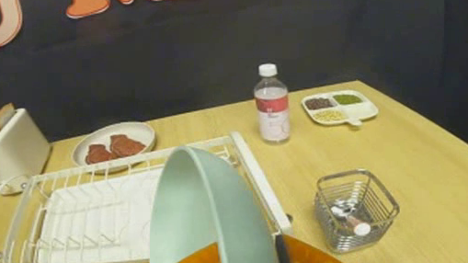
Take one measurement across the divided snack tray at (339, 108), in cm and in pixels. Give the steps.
Physical size ≈ 18.1 cm
Opposite edges: (302, 106), (378, 108)
Size in the image = √((378 - 302)² + (108 - 106)²) = 76 px
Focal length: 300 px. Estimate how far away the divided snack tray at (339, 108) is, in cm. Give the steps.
Distance from the camera = focal length · physical size / size in the image = 300 · 18.1 / 76 = 71.4 cm
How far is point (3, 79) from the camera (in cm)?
65.9
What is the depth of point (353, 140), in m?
0.584
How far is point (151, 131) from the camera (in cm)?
65.8
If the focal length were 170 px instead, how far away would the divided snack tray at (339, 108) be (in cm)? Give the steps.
Distance from the camera = focal length · physical size / size in the image = 170 · 18.1 / 76 = 40.5 cm
